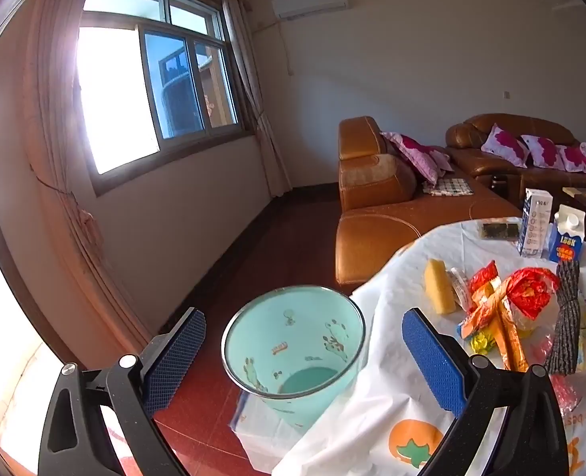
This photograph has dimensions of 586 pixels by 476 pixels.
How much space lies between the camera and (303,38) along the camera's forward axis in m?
2.042

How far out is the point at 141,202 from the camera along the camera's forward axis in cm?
108.0

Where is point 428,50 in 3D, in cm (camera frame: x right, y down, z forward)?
(143.1, -204.7, 178.3)

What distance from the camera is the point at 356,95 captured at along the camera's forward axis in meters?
2.240

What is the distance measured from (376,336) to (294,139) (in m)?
2.599

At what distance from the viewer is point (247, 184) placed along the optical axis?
2189mm

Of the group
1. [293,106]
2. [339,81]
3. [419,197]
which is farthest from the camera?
[293,106]

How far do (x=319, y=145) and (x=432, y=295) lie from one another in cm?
251.6

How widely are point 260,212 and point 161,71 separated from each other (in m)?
1.592

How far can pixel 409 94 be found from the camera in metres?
2.091

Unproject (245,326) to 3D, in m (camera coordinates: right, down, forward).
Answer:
(-0.081, 0.149, 0.390)

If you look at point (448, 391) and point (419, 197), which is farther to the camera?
point (419, 197)

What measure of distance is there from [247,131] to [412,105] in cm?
176.7

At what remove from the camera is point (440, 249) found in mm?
413

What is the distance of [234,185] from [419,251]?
1781 millimetres

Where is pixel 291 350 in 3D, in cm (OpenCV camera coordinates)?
(-0.6, 23.2, 47.4)

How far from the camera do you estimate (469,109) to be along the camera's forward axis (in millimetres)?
1946

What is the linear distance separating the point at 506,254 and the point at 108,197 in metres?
1.388

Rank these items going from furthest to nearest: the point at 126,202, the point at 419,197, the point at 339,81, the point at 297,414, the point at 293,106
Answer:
the point at 293,106 → the point at 339,81 → the point at 419,197 → the point at 126,202 → the point at 297,414

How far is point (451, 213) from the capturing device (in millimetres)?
981

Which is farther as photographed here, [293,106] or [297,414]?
[293,106]

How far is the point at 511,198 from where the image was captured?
1.426 metres

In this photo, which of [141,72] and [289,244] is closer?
[141,72]
